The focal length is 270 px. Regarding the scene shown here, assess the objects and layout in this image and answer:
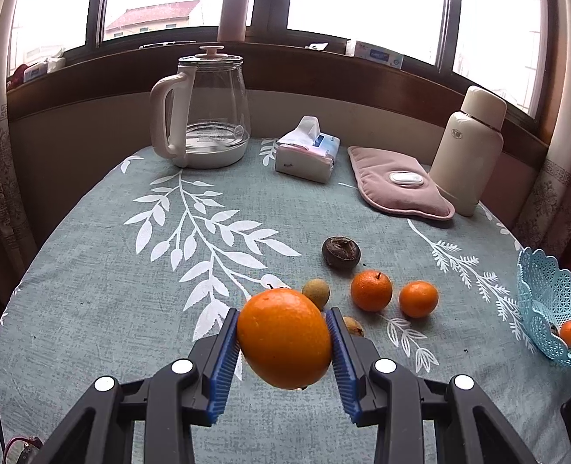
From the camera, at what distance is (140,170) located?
15.25 inches

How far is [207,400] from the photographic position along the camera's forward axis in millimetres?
63

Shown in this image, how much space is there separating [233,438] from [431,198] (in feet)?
1.359

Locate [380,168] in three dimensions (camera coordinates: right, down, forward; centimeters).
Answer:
(16.8, -11.4, 44.8)

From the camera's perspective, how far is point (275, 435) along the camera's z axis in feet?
0.456

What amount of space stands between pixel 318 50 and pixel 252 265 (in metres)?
0.521

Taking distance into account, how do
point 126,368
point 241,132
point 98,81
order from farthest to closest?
point 98,81 → point 241,132 → point 126,368

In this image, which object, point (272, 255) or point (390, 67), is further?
point (390, 67)

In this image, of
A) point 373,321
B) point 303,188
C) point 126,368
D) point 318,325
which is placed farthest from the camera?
point 303,188

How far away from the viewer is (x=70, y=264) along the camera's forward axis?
0.217 metres

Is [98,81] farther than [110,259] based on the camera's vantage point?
Yes

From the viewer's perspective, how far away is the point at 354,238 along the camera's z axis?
12.82 inches

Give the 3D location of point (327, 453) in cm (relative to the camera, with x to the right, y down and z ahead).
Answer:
(2.8, 14.5, 13.1)

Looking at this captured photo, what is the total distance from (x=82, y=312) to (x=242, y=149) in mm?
369

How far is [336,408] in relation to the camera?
0.527 ft

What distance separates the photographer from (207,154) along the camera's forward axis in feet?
1.370

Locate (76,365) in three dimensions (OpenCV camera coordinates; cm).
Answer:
(-16.4, 10.1, 14.2)

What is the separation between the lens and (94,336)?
0.169 m

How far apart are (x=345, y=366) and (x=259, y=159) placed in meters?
0.445

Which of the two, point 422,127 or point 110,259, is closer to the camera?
point 110,259

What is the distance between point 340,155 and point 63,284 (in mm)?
536

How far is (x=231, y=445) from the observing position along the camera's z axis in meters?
0.130

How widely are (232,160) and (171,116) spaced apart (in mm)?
134
